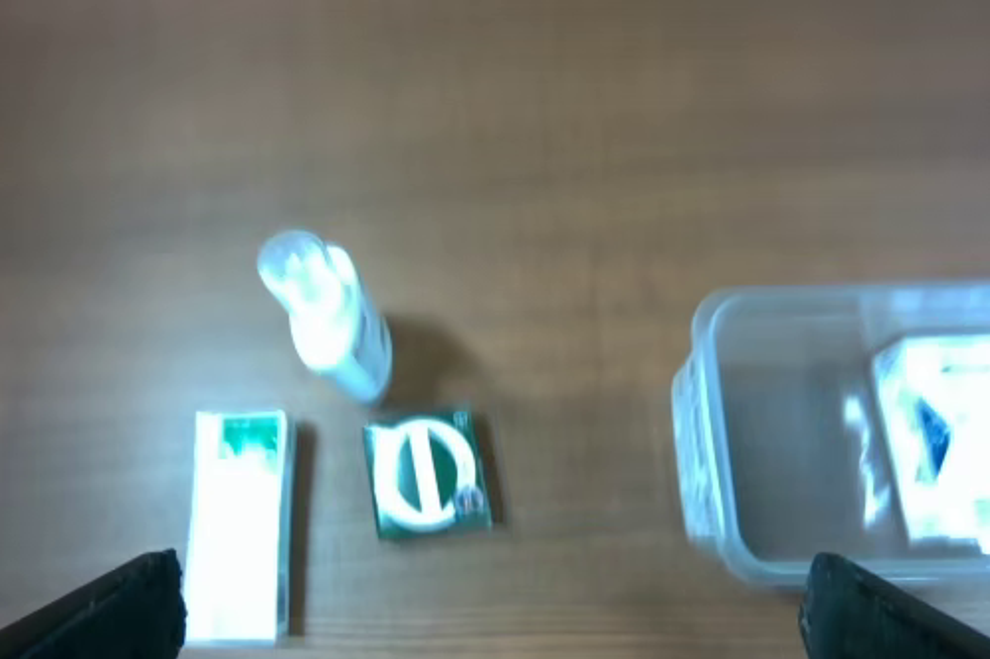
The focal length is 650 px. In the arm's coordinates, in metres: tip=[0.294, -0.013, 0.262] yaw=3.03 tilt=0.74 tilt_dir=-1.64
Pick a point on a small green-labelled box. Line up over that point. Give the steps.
Small green-labelled box: pixel (430, 497)
Going straight down, the gripper lands at: (515, 555)
Error right in the picture: about -0.045 m
Error up in the picture: about 0.029 m
Picture right, in the arm's axes = (cos(yaw), sin(yaw)) = (cos(3.03), sin(3.03)) = (-0.994, 0.111)
Picture up, in the arm's axes = (-sin(yaw), cos(yaw)) = (-0.111, -0.994)
Move = error right * picture right + error up * picture up = -0.045 * (-0.994, 0.111) + 0.029 * (-0.111, -0.994) = (0.042, -0.034) m
Goal = tip + move = (0.294, -0.013) + (0.042, -0.034) = (0.336, -0.047) m
Distance to move = sqrt(0.042^2 + (-0.034)^2) = 0.054 m
Lined up to begin with (within 0.02 m)? 0.054 >= 0.02, so no
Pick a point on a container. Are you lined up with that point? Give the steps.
Container: pixel (787, 483)
Going straight down, the gripper lands at: (515, 555)
Error right in the picture: about 0.156 m
Error up in the picture: about 0.041 m
Picture right, in the arm's axes = (cos(yaw), sin(yaw)) = (cos(3.03), sin(3.03)) = (-0.994, 0.111)
Picture up, in the arm's axes = (-sin(yaw), cos(yaw)) = (-0.111, -0.994)
Move = error right * picture right + error up * picture up = 0.156 * (-0.994, 0.111) + 0.041 * (-0.111, -0.994) = (-0.160, -0.023) m
Goal = tip + move = (0.294, -0.013) + (-0.160, -0.023) = (0.134, -0.036) m
Distance to move = sqrt((-0.160)^2 + (-0.023)^2) = 0.162 m
Lined up (within 0.02 m)? 0.162 >= 0.02, so no
